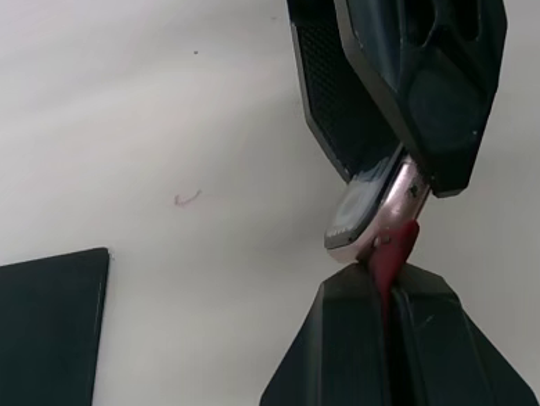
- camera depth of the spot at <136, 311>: 0.204 meters
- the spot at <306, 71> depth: 0.142 meters
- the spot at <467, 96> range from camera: 0.086 meters
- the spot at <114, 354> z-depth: 0.200 meters
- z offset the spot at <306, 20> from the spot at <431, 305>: 0.070 meters
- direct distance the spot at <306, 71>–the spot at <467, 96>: 0.062 meters
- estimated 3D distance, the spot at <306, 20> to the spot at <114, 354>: 0.133 meters
